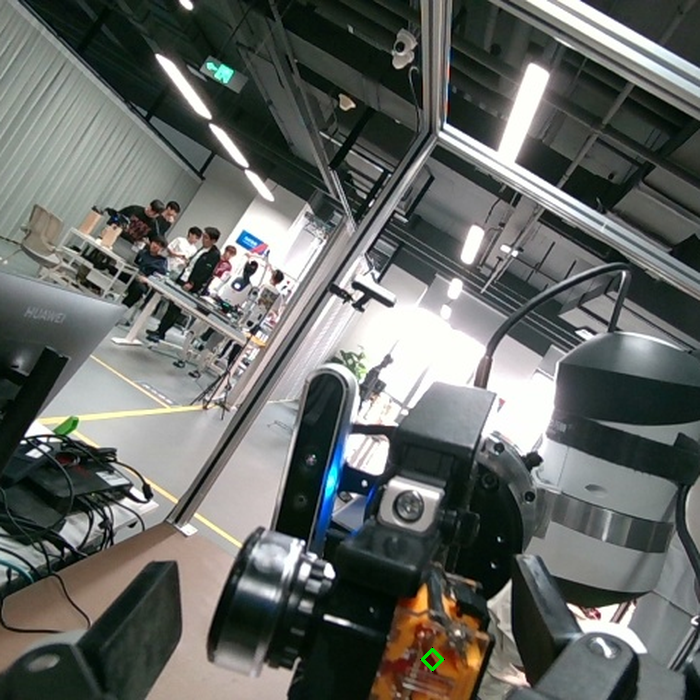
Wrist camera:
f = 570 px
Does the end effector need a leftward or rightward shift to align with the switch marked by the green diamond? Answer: right
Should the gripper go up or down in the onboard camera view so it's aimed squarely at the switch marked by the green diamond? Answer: down
